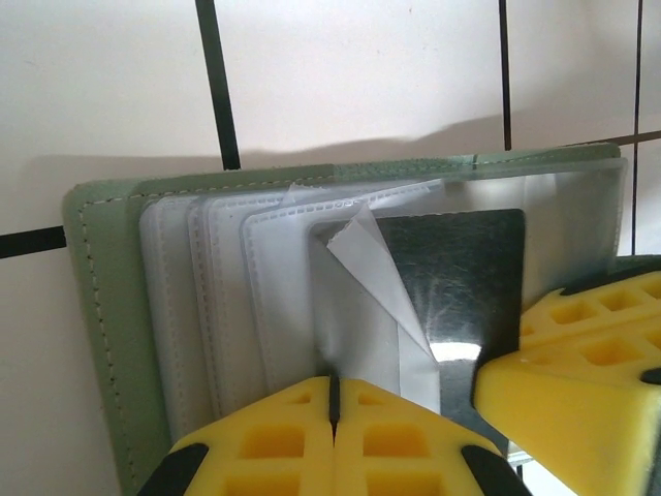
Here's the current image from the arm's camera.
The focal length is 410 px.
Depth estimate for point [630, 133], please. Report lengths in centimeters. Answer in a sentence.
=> The range from the camera to point [630, 133] is 18.9 centimetres.
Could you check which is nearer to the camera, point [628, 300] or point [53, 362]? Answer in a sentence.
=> Looking at point [628, 300] and point [53, 362], what sits nearer the lens is point [53, 362].
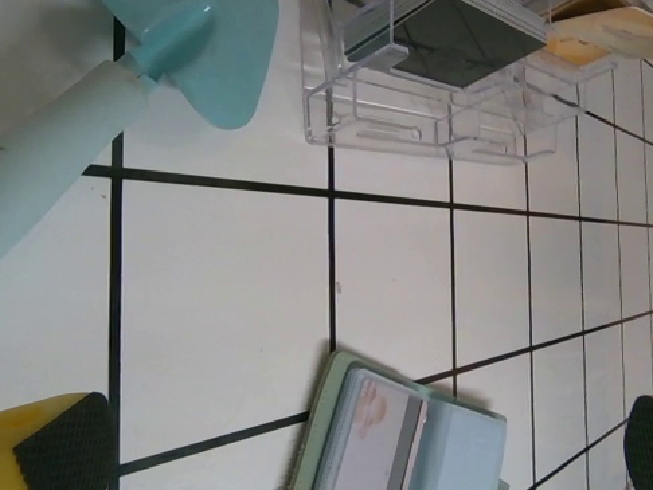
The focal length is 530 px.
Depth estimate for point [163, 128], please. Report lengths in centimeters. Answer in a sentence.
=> The range from the camera to point [163, 128] is 19.6 centimetres.
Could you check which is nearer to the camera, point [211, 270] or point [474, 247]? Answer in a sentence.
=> Looking at point [211, 270] and point [474, 247], what sits nearer the lens is point [211, 270].
